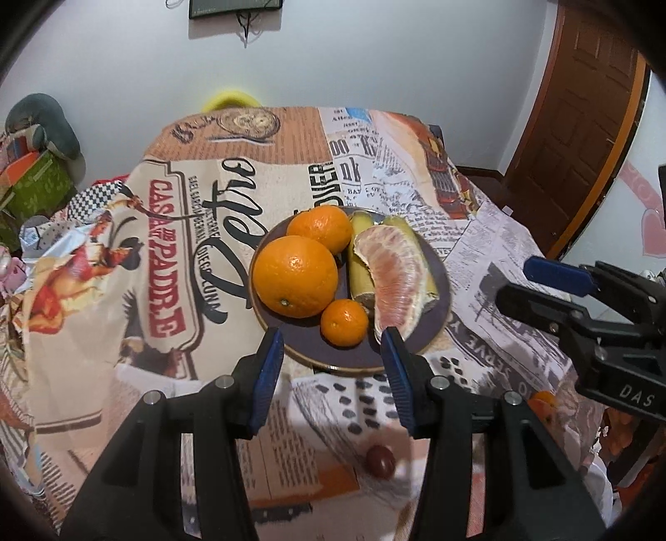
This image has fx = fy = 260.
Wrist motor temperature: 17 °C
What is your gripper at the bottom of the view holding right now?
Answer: Nothing, its fingers are open.
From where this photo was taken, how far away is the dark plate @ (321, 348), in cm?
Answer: 19.5
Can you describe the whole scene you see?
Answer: A dark plate of citrus fruit, a peeled segment and some yellow-green pieces sits on a surface covered with a newspaper-style printed cloth. A small dark red fruit lies on the cloth in front of the plate, and black gripper fingers with blue pads reach in from the bottom. A pale wall and a brown door are in the background, and part of another black gripper is visible on the right.
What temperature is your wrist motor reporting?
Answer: 17 °C
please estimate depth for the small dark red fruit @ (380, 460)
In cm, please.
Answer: 13.6
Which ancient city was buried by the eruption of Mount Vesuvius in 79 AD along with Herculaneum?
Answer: Pompeii was buried by that eruption along with Herculaneum.
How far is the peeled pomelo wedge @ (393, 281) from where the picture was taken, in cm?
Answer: 19.5
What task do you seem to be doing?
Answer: I seem to be picking up or arranging fruit on and around a plate.
